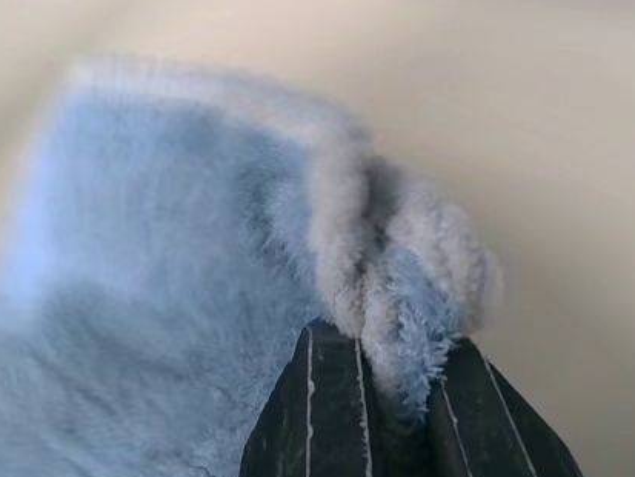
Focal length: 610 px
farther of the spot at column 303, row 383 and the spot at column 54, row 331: spot at column 54, row 331
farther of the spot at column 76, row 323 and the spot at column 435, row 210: spot at column 76, row 323
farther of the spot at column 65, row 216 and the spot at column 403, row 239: spot at column 65, row 216
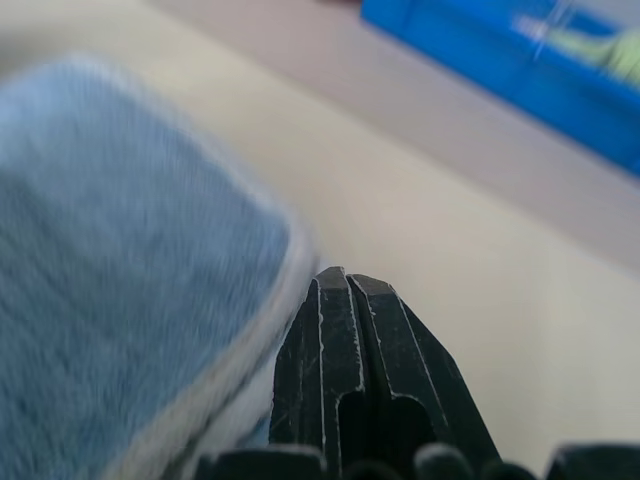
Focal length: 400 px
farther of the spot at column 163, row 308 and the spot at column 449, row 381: spot at column 163, row 308
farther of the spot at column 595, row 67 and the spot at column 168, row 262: spot at column 595, row 67
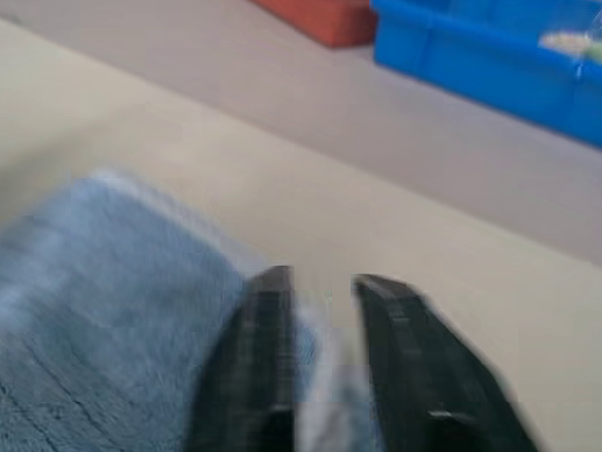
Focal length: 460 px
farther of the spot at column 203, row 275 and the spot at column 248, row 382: spot at column 203, row 275
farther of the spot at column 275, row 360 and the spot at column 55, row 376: spot at column 55, row 376
